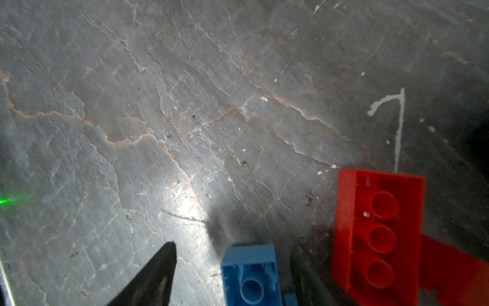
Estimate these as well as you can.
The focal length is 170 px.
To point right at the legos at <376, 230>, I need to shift 7.6 centimetres right and 1.3 centimetres up.
